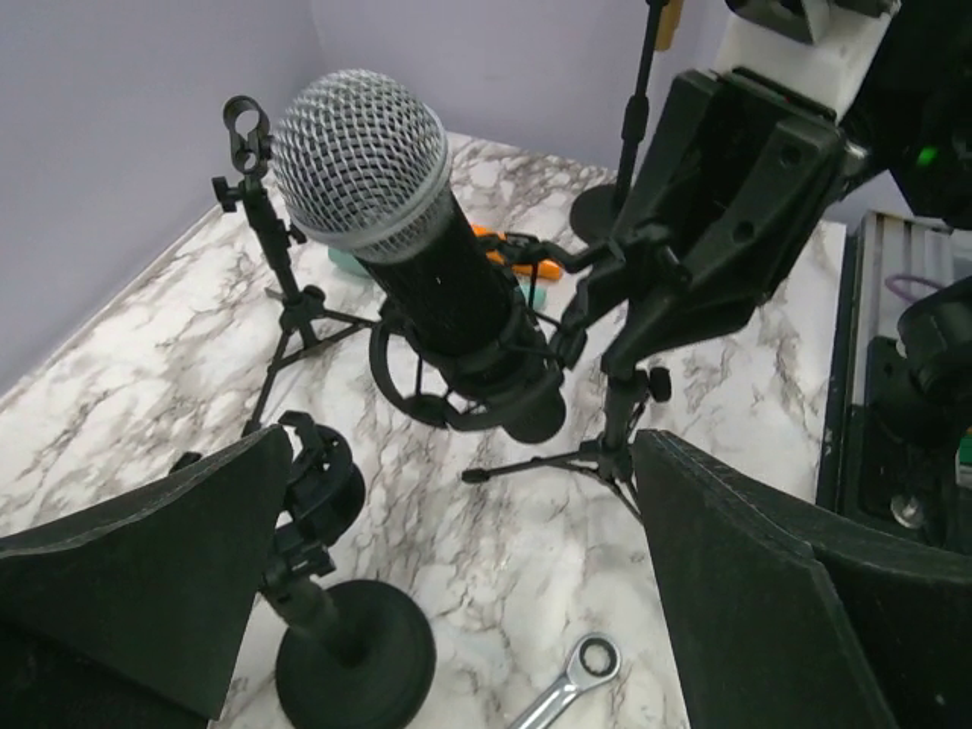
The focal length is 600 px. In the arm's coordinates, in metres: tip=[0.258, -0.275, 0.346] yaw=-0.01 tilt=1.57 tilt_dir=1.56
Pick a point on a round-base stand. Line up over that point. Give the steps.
Round-base stand: at (375, 690)
Spot straight below the gripper: (490, 707)
Offset right in the picture ≈ -0.077 m
Offset up in the picture ≈ 0.007 m
Picture right, in the arm's axes = (cos(yaw), sin(yaw)) = (cos(-0.01), sin(-0.01)) = (1.000, -0.010)
Picture up, in the arm's axes = (-sin(yaw), cos(yaw)) = (0.010, 1.000)
Move = offset right · picture right + offset up · picture up = -0.077 · (1.000, -0.010) + 0.007 · (0.010, 1.000) = (-0.077, 0.008) m
New position = tip + move = (0.258, -0.275) + (-0.077, 0.008) = (0.181, -0.267) m
Length of the move = √((-0.077)² + 0.008²) = 0.077 m
Lined up already (within 0.02 m)? 0.077 ≥ 0.02, so no
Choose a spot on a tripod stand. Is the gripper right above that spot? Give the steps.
Tripod stand: at (646, 386)
Spot straight below the gripper: (490, 707)
Offset right in the picture ≈ 0.084 m
Offset up in the picture ≈ 0.109 m
Picture right, in the arm's axes = (cos(yaw), sin(yaw)) = (cos(-0.01), sin(-0.01)) = (1.000, -0.010)
Picture up, in the arm's axes = (-sin(yaw), cos(yaw)) = (0.010, 1.000)
Move = offset right · picture right + offset up · picture up = 0.084 · (1.000, -0.010) + 0.109 · (0.010, 1.000) = (0.085, 0.108) m
New position = tip + move = (0.258, -0.275) + (0.085, 0.108) = (0.343, -0.167) m
Length of the move = √(0.085² + 0.108²) = 0.137 m
Lined up (within 0.02 m)? 0.137 ≥ 0.02, so no
